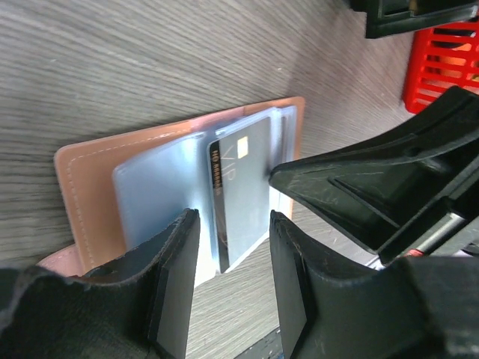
i need the depth for the grey credit card at (240, 156)
(Unit: centimeters) No need to be exact.
Answer:
16
